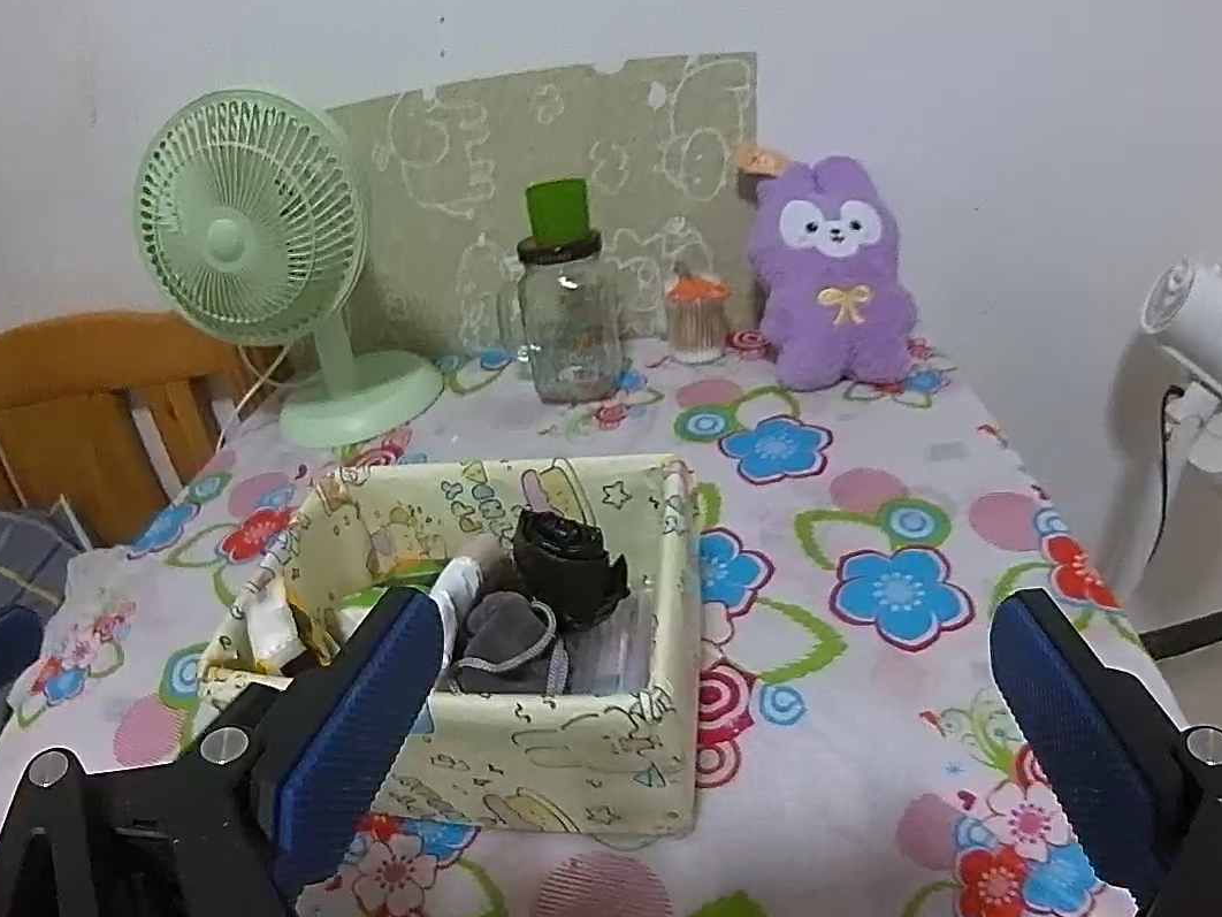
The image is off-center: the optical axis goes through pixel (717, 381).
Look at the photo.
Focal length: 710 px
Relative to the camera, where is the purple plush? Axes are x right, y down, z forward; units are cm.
(9.6, -14.1, 60.0)

